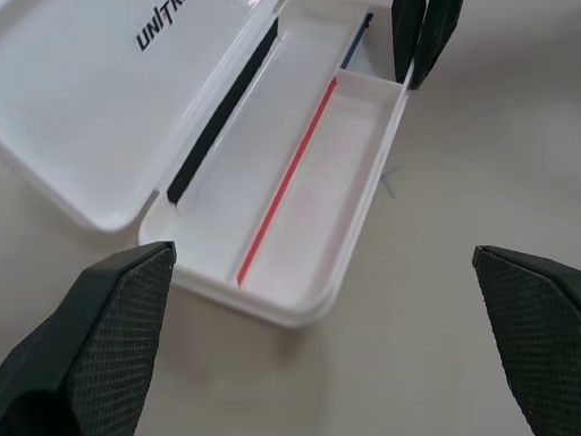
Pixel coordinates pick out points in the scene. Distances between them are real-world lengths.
Question: Tell me the distance between the spot at pixel column 236, row 67 and the spot at pixel column 183, row 203. A rough figure will do.
Answer: about 4 in

Question: Judging from the image, how far is the spot at pixel column 281, row 103 from the spot at pixel column 169, row 220? A rough figure will do.
Answer: about 4 in

Question: Find the depth of the spot at pixel column 281, row 103. A rough figure will do.
Answer: about 11 in

Question: Is the spot at pixel column 236, row 67 in front of the spot at pixel column 254, row 226, as seen from the camera? Answer yes or no.
Answer: no

Question: From where this photo was taken, how far away is the spot at pixel column 169, row 220? A rough figure will do.
Answer: about 9 in

Question: For this image, determine the depth of the spot at pixel column 236, row 126. A rough figure will do.
Answer: about 11 in

Question: How far into the scene is the spot at pixel column 183, row 203, counting from the camera? A rough figure will do.
Answer: about 10 in

Question: Estimate how far from the lens the spot at pixel column 313, row 65 is. A rough figure will do.
Answer: about 12 in

